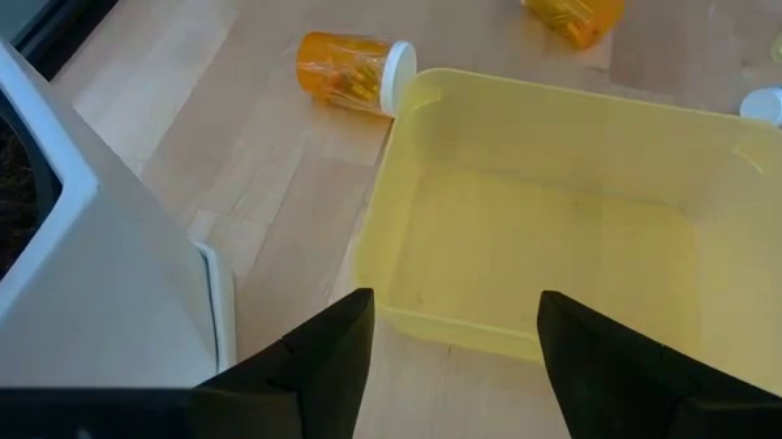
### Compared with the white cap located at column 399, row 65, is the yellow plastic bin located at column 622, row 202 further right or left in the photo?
Right.

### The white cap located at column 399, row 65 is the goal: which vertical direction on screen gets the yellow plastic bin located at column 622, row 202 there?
Up.

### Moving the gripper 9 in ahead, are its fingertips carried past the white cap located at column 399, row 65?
Yes.

